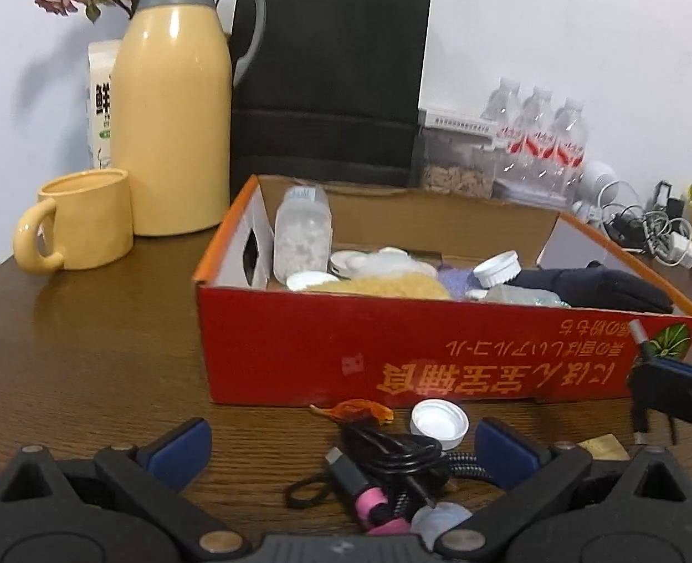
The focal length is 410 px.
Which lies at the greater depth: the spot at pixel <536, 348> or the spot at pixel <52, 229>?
Out of the spot at pixel <536, 348> and the spot at pixel <52, 229>, the one further from the camera is the spot at pixel <52, 229>.
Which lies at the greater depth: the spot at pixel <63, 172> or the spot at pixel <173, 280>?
Out of the spot at pixel <63, 172> and the spot at pixel <173, 280>, the one further from the camera is the spot at pixel <63, 172>.
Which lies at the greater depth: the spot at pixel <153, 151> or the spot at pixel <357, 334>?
Out of the spot at pixel <153, 151> and the spot at pixel <357, 334>, the one further from the camera is the spot at pixel <153, 151>.
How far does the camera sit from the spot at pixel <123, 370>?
The depth at the spot at pixel <123, 370> is 22.1 centimeters.
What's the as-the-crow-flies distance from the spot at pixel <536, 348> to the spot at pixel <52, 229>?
The vector from the spot at pixel <536, 348> to the spot at pixel <52, 229> has a length of 39.1 centimeters.
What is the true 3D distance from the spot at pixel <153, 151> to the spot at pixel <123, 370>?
In the real scene, the spot at pixel <153, 151> and the spot at pixel <123, 370> are separated by 24.4 centimeters, point to point.
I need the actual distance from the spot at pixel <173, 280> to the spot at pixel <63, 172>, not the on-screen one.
The actual distance between the spot at pixel <173, 280> and the spot at pixel <63, 172> is close to 51.0 centimeters.
